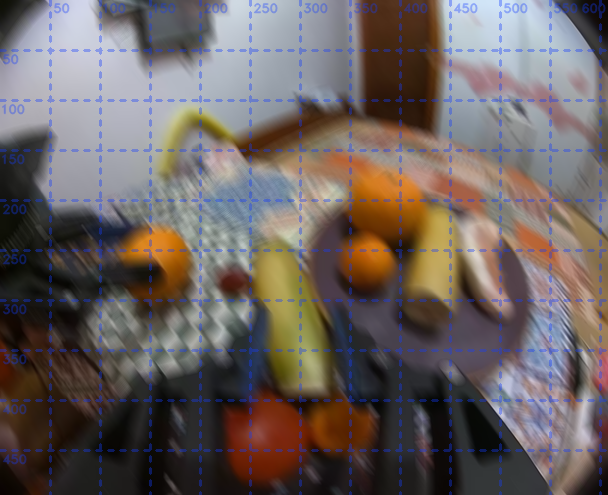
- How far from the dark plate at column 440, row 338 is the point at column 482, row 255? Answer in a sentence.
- That's roughly 76 mm.
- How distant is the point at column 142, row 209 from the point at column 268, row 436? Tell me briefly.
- About 371 mm apart.
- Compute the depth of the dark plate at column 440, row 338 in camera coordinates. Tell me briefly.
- 130 mm or so.
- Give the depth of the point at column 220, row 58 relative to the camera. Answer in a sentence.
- I'd say 1013 mm.
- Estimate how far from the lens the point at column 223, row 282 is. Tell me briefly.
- Looks like 178 mm.
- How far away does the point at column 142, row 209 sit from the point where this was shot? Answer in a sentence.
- It's roughly 316 mm from the lens.
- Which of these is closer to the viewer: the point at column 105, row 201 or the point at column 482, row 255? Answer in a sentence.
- The nearer one is the point at column 482, row 255.
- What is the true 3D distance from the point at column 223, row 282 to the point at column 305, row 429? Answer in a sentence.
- That's roughly 126 mm.
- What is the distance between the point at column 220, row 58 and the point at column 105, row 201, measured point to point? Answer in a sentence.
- They're about 1020 mm apart.
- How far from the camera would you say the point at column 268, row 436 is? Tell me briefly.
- Maybe 72 mm.
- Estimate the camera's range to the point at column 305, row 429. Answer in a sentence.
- That's 84 mm.
